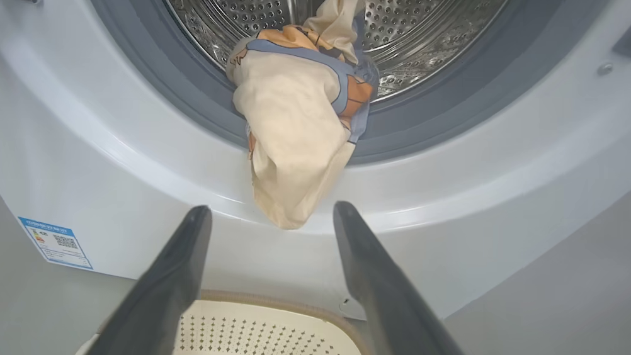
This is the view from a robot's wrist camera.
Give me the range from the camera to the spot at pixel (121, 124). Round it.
About 24 centimeters
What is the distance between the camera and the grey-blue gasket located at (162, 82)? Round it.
About 21 centimeters
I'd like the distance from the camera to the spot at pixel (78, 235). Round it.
About 34 centimeters
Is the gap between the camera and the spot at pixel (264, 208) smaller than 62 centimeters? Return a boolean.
True
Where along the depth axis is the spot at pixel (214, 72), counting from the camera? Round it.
About 26 centimeters
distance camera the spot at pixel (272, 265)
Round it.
About 37 centimeters
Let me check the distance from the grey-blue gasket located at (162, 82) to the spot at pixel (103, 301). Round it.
About 37 centimeters
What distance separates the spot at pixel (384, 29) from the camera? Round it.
About 50 centimeters
